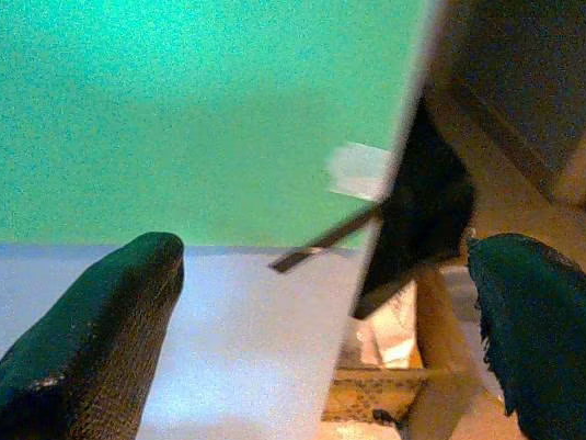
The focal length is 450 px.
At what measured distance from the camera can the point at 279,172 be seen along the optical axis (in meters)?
0.308

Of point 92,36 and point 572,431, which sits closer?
point 572,431

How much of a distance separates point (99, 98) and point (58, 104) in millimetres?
25

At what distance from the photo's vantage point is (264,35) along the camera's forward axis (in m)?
0.249

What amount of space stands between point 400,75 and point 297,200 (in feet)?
0.365

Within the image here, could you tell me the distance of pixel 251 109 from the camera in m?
0.276

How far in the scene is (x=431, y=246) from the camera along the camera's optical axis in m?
0.474

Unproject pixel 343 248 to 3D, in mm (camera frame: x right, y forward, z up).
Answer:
(41, 360, -23)

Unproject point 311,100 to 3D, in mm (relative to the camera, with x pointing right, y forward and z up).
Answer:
(12, 276, 75)

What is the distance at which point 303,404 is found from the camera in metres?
0.513

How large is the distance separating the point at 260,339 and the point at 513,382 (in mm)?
362

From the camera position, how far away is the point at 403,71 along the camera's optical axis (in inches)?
10.66

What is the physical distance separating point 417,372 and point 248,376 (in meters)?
0.372

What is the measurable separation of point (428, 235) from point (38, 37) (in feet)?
1.293

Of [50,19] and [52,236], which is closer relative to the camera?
[50,19]

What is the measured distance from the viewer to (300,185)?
0.316m

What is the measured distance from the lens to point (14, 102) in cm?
26.2

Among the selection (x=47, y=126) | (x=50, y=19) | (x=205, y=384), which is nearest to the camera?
(x=50, y=19)

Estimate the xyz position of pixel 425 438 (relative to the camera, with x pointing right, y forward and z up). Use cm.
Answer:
(22.4, 75.7, -36.8)

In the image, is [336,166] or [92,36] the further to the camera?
[336,166]

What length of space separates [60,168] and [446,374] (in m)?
0.637

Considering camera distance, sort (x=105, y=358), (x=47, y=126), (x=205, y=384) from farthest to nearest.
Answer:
(x=205, y=384) → (x=47, y=126) → (x=105, y=358)

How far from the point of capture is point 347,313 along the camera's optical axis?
0.414m
